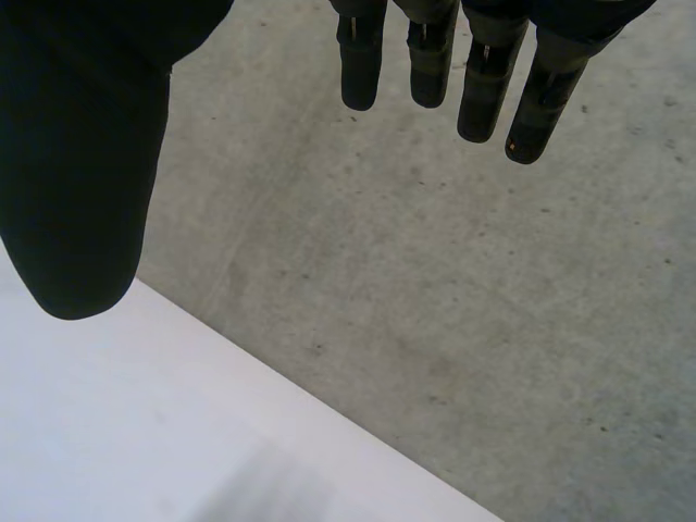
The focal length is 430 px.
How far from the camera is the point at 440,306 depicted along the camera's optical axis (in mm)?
670

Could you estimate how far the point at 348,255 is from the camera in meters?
0.693

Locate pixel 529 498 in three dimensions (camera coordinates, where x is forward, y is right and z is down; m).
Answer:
(0.665, 0.290, 0.378)

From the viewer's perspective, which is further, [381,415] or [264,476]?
[381,415]

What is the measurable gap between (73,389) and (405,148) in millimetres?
535

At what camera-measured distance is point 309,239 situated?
704 millimetres

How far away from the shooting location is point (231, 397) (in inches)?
23.10

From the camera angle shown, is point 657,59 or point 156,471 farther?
point 657,59

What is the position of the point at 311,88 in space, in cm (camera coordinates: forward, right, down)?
(68.6, -5.2, -27.1)

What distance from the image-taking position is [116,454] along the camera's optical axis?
405 mm

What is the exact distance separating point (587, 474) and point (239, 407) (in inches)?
20.92

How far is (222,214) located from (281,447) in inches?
15.30

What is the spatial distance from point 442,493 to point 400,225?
1.354 feet

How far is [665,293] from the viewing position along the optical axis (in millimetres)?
607

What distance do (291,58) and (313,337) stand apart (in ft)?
1.500

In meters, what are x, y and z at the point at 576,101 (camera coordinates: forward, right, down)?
(0.610, 0.334, -0.224)

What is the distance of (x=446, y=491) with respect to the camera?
66.1 centimetres

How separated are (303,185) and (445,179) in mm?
224

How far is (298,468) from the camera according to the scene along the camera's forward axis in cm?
52.2

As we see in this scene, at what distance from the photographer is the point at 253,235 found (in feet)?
2.372
